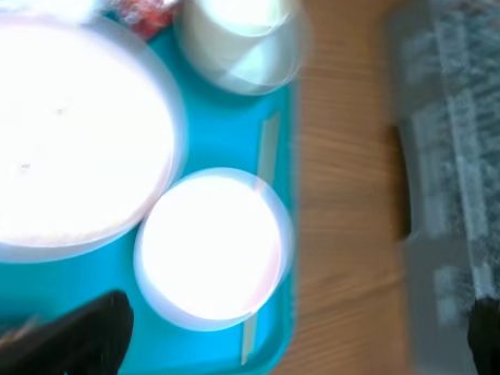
1. For a student exercise: find the displacement, in the gripper frame, from the fingertips to the red foil wrapper.
Left by 138 mm; up by 79 mm; forward by 270 mm.
2. Based on this wrist cam shot, is the tray at pixel <3, 292> left of where the TCP is now? Reply YES or NO.
YES.
3. Project the fingertip-to-tray at pixel <3, 292> vector onto the approach axis: how long is it?
116 mm.
